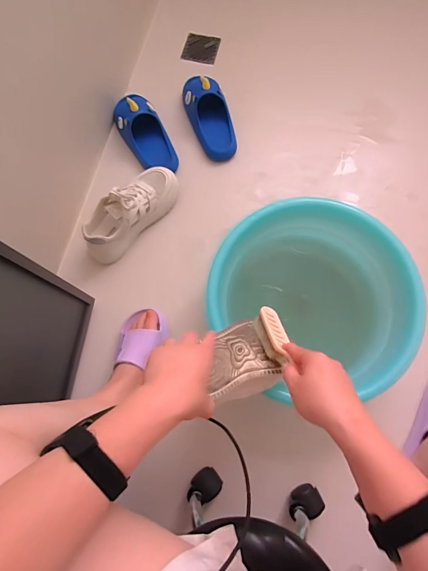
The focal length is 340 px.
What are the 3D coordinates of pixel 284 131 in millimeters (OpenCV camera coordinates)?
(181, -394, 869)

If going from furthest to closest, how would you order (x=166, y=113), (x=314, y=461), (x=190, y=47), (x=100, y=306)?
(x=190, y=47)
(x=166, y=113)
(x=100, y=306)
(x=314, y=461)

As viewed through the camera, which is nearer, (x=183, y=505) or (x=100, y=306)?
(x=183, y=505)

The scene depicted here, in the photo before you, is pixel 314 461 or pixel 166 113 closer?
pixel 314 461

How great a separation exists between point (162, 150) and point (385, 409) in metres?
0.796

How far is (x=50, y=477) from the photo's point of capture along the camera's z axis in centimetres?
26.6

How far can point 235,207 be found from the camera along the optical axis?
823mm

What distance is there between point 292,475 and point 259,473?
0.206 ft

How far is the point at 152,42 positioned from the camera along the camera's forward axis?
961mm

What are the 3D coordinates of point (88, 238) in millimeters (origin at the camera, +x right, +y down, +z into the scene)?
(-254, -95, 685)

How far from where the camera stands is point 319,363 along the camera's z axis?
0.390 meters

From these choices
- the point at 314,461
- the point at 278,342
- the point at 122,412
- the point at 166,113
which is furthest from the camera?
the point at 166,113

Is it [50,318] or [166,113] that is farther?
[166,113]

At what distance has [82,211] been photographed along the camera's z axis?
2.684 ft

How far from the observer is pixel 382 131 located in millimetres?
906

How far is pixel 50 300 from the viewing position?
0.634 m

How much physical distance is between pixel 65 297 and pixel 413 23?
59.32 inches

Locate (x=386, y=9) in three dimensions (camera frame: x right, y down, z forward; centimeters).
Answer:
(61.7, -98.7, 121.3)

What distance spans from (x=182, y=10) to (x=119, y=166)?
0.546 m

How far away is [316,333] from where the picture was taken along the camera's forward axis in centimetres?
71.2

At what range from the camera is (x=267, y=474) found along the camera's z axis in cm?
65.7

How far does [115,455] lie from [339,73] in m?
1.121

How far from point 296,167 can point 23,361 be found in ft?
2.384
